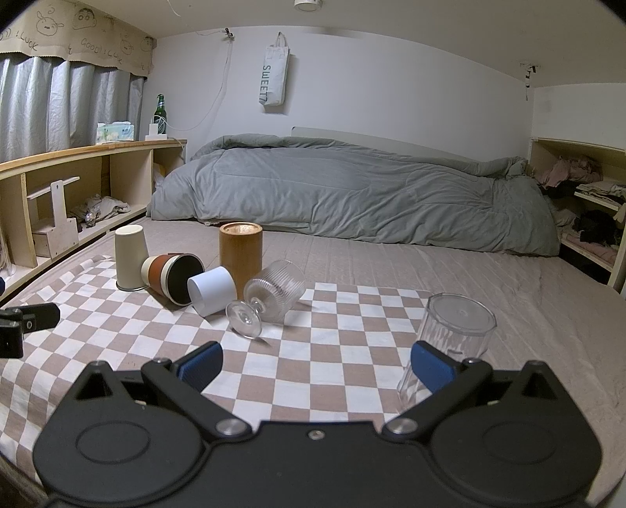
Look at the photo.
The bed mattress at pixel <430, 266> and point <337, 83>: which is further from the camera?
point <337, 83>
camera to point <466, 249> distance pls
110 centimeters
